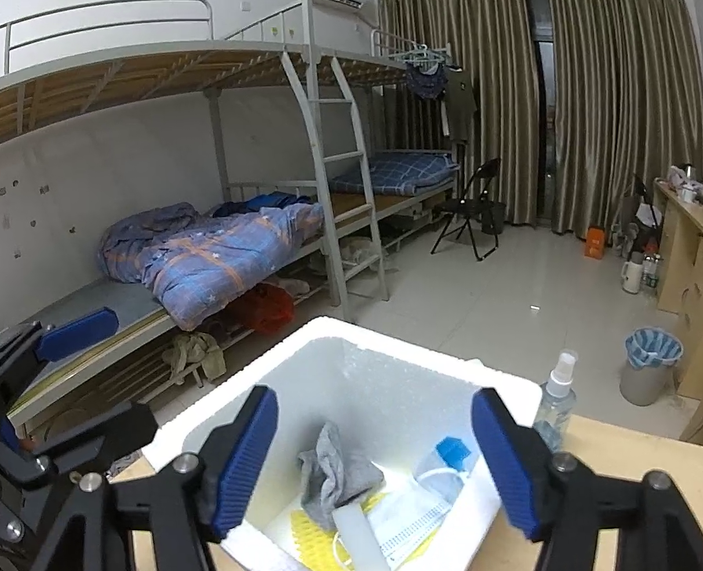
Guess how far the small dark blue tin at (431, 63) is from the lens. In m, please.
This image doesn't seem to have a small dark blue tin in it.
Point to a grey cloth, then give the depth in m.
(336, 476), 0.24 m
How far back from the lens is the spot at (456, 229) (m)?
3.12 m
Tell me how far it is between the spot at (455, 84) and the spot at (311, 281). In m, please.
2.17 m
